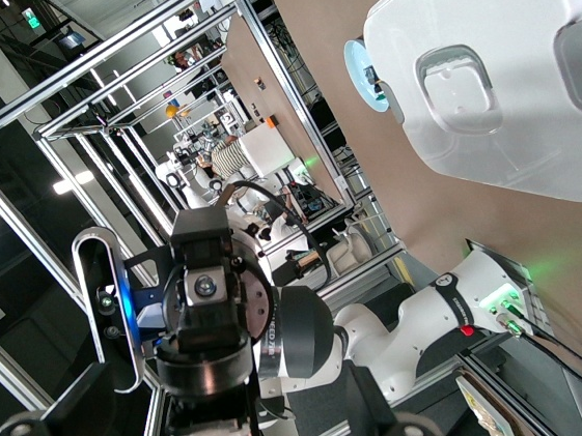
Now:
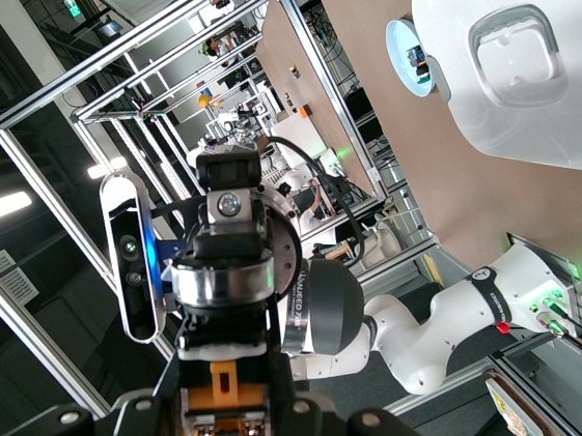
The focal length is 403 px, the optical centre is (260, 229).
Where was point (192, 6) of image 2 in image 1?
[157, 22]
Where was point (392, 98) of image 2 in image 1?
[354, 112]
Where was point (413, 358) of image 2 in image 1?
[384, 366]
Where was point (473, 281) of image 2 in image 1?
[437, 287]
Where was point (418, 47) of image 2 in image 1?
[373, 68]
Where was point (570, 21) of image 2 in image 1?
[499, 62]
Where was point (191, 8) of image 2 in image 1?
[157, 24]
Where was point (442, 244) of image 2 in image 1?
[408, 250]
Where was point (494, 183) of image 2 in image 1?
[451, 193]
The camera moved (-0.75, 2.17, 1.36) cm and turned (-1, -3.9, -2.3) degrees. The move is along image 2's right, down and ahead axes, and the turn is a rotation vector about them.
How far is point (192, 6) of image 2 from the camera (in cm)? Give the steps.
In image 1: (157, 22)
Lens distortion: small
With the camera's turn undone = (157, 22) rotated by (1, 3.9, 2.3) degrees = (193, 13)
Parallax in y = 13 - 6 = 7 px, too small to triangulate
Depth by eye ~ 144.5 cm
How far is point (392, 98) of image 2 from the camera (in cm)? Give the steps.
In image 1: (354, 112)
Lens distortion: small
With the camera's turn undone = (354, 112) rotated by (1, 3.9, 2.3) degrees = (389, 107)
Parallax in y = 107 - 98 = 9 px, too small to triangulate
Depth by eye ~ 120.7 cm
